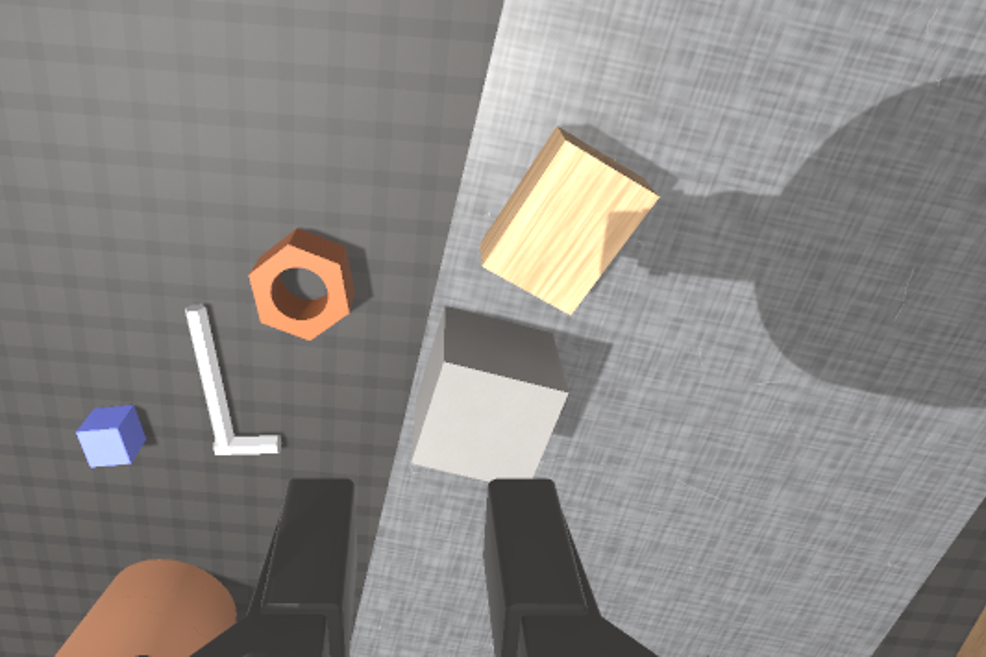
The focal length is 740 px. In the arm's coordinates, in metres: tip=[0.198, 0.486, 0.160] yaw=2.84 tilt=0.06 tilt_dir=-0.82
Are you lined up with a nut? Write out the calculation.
Nut: pixel (293, 306)
Where the gripper would land: (436, 211)
Offset right in the picture ≈ -0.051 m
Offset up in the picture ≈ -0.035 m
Picture right, in the arm's axes = (cos(yaw), sin(yaw)) = (cos(2.84), sin(2.84)) = (-0.955, 0.297)
Picture up, in the arm's axes = (-sin(yaw), cos(yaw)) = (-0.297, -0.955)
Move = offset right × picture right + offset up × picture up = -0.051 × (-0.955, 0.297) + (-0.035) × (-0.297, -0.955) = (0.059, 0.018) m
New position = tip + move = (0.198, 0.486) + (0.059, 0.018) = (0.257, 0.504) m
Length of the move = √(0.059² + 0.018²) = 0.062 m
Lined up (within 0.02 m)? 0.062 ≥ 0.02, so no
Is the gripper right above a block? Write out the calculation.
Block: pixel (565, 221)
Where the gripper would land: (436, 211)
Offset right in the picture ≈ 0.042 m
Offset up in the picture ≈ 0.005 m
Picture right, in the arm's axes = (cos(yaw), sin(yaw)) = (cos(2.84), sin(2.84)) = (-0.955, 0.297)
Picture up, in the arm's axes = (-sin(yaw), cos(yaw)) = (-0.297, -0.955)
Move = offset right × picture right + offset up × picture up = 0.042 × (-0.955, 0.297) + 0.005 × (-0.297, -0.955) = (-0.042, 0.008) m
New position = tip + move = (0.198, 0.486) + (-0.042, 0.008) = (0.156, 0.494) m
Length of the move = √((-0.042)² + 0.008²) = 0.043 m
Lined up (within 0.02 m)? 0.043 ≥ 0.02, so no
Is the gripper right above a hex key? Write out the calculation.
Hex key: pixel (217, 395)
Where the gripper would land: (436, 211)
Offset right in the picture ≈ -0.084 m
Offset up in the picture ≈ -0.074 m
Picture right, in the arm's axes = (cos(yaw), sin(yaw)) = (cos(2.84), sin(2.84)) = (-0.955, 0.297)
Picture up, in the arm's axes = (-sin(yaw), cos(yaw)) = (-0.297, -0.955)
Move = offset right × picture right + offset up × picture up = -0.084 × (-0.955, 0.297) + (-0.074) × (-0.297, -0.955) = (0.102, 0.046) m
New position = tip + move = (0.198, 0.486) + (0.102, 0.046) = (0.300, 0.532) m
Length of the move = √(0.102² + 0.046²) = 0.112 m
Lined up (within 0.02 m)? 0.112 ≥ 0.02, so no
